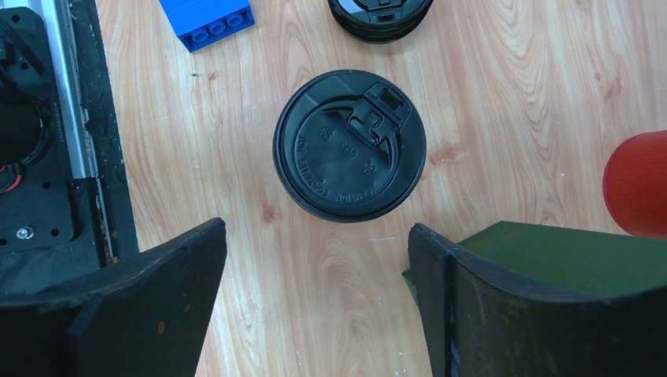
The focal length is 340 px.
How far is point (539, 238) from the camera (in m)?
0.24
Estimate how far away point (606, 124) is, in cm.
32.5
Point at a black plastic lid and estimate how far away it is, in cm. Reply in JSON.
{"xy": [351, 137], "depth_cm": 18.9}
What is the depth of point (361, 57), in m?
0.31
